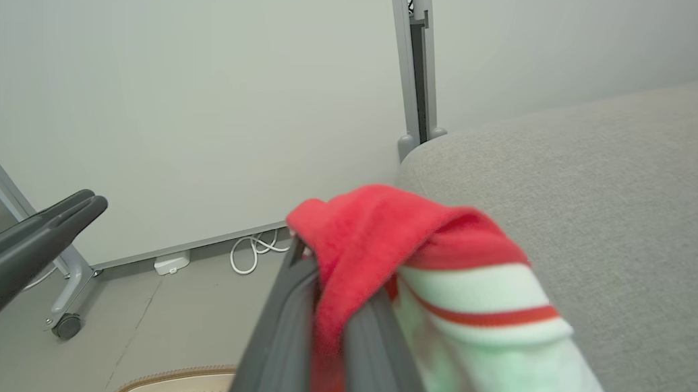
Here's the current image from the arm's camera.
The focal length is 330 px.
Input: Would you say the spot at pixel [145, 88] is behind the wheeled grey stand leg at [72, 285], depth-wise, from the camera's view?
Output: no
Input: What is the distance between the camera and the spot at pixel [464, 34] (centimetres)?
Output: 68.4 cm
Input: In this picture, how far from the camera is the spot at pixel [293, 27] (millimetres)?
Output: 638 mm
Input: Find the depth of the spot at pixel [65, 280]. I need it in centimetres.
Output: 96.8 cm
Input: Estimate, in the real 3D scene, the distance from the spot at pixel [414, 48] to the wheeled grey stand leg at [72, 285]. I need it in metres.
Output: 1.034 m
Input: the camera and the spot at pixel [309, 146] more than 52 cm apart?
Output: yes
